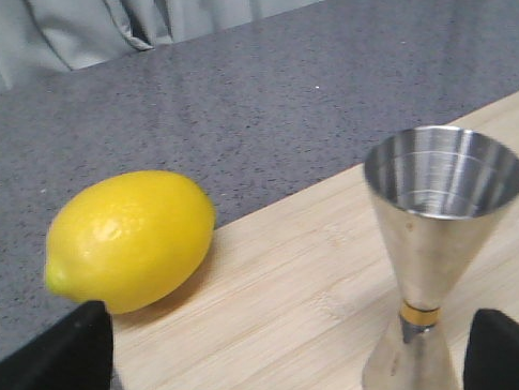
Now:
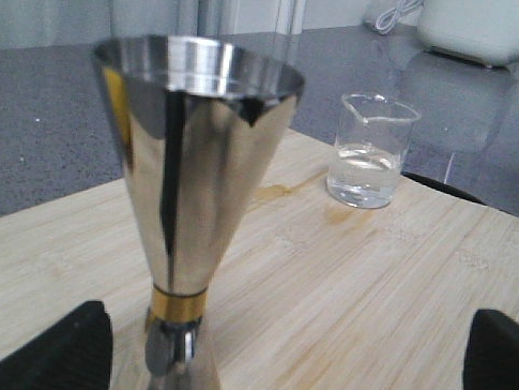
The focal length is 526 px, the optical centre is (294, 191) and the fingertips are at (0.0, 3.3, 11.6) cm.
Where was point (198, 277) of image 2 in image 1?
[433, 302]
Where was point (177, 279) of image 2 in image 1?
[418, 301]
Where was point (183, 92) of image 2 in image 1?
[419, 218]
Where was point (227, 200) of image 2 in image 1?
[452, 266]
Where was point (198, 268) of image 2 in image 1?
[433, 297]
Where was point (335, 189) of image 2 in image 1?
out of view
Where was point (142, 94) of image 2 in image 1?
[393, 214]
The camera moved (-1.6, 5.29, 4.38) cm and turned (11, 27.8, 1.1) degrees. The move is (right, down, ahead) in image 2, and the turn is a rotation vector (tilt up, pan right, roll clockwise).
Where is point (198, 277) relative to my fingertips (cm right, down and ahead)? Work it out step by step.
In image 1: (433, 302)
Lens distortion: small
Without the rotation = (433, 302) rotated by (-11, -27.8, -1.1) degrees = (176, 413)
Parallax in y = 413 - 277 = 136 px
Pixels from centre = 413 - 191 = 222 px
Depth = (focal length * move down - pixels from centre * move ahead) / parallax = (526 * 5.29 - 222 * 4.38) / 136 = (2782.54 - 972.36) / 136 = 1810.18 / 136 = 13.3 cm
Right of the camera = (x - centre x) * depth / focal length = (198 - 294) * 13.3 / 526 = -2.4 cm
Down from the camera = (y - centre y) * depth / focal length = (277 - 191) * 13.3 / 526 = 2.2 cm
From the fingertips = (right, down, depth) - fingertips = (-2.4, 2.2, 13.3) - (0.0, 3.3, 11.6) = (-2.4, -1.1, 1.7) cm
Between the fingers? no
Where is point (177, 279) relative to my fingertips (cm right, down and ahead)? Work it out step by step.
In image 1: (418, 301)
Lens distortion: small
Without the rotation = (418, 301) rotated by (-11, -27.8, -1.1) degrees = (160, 415)
Parallax in y = 415 - 279 = 136 px
Pixels from centre = 415 - 191 = 224 px
Depth = (focal length * move down - pixels from centre * move ahead) / parallax = (526 * 5.29 - 224 * 4.38) / 136 = (2782.54 - 981.12) / 136 = 1801.42 / 136 = 13.2 cm
Right of the camera = (x - centre x) * depth / focal length = (177 - 294) * 13.2 / 526 = -2.9 cm
Down from the camera = (y - centre y) * depth / focal length = (279 - 191) * 13.2 / 526 = 2.2 cm
From the fingertips = (right, down, depth) - fingertips = (-2.9, 2.2, 13.2) - (0.0, 3.3, 11.6) = (-2.9, -1.1, 1.6) cm
Between the fingers? no
